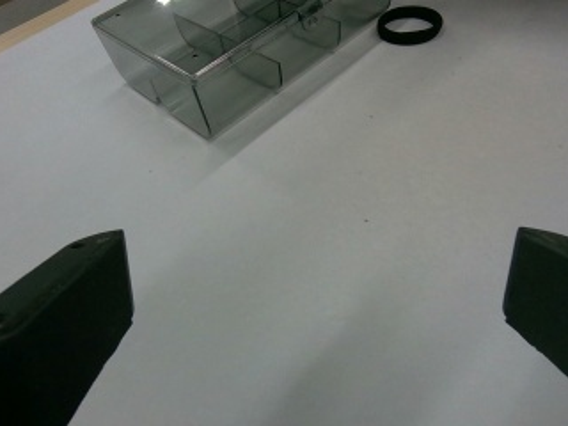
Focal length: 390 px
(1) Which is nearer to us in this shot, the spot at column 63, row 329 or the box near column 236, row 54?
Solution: The spot at column 63, row 329.
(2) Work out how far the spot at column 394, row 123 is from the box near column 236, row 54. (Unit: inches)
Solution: 4.0in.
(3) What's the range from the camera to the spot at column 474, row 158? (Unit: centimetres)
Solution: 21.2cm.
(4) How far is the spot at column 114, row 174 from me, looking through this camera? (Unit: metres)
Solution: 0.243m.
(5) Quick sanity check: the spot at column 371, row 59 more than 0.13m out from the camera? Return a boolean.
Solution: True
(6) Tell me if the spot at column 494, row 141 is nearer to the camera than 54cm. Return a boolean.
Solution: True
